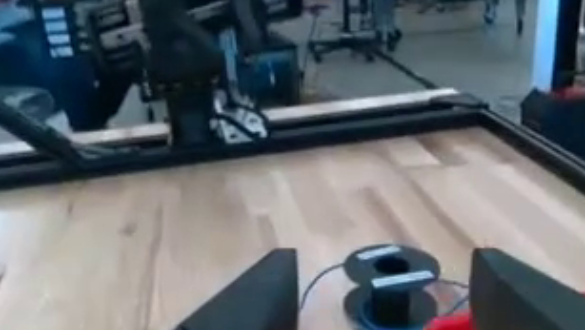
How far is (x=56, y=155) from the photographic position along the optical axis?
2.315 feet

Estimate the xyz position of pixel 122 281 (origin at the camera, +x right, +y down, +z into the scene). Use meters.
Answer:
(-0.132, 0.091, 0.489)

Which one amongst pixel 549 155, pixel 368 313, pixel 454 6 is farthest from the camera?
pixel 454 6

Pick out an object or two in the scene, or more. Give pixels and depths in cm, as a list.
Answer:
- spool (385,290): 40.9 cm

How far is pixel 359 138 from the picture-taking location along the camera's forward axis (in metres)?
0.723

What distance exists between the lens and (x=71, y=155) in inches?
27.78

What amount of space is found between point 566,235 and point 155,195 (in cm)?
38.6

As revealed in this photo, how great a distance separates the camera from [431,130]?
0.733m

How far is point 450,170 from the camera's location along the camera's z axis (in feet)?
2.041

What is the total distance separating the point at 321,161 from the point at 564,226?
0.862 ft

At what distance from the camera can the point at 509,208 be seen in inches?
21.44

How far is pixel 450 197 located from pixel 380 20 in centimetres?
343.5

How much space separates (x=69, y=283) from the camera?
49.2 centimetres

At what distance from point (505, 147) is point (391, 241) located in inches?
9.16

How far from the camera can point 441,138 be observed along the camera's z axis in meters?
0.702

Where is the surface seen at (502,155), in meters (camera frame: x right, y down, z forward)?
(0.225, -0.010, 0.646)

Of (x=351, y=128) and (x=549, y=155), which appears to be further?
(x=351, y=128)

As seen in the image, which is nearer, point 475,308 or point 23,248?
point 475,308
